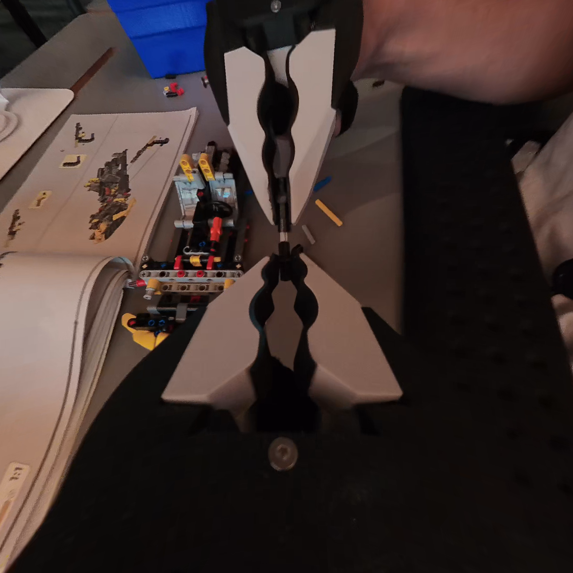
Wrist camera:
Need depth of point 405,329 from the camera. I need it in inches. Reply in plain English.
Looks like 7.4 inches.
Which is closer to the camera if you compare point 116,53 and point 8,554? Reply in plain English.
It's point 8,554.
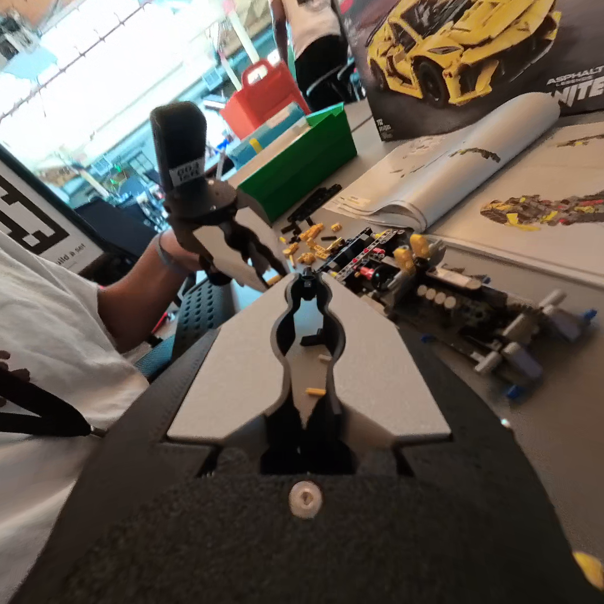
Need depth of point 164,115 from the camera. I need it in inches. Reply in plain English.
Looks like 9.4 inches.
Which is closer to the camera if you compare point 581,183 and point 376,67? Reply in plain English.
It's point 581,183.
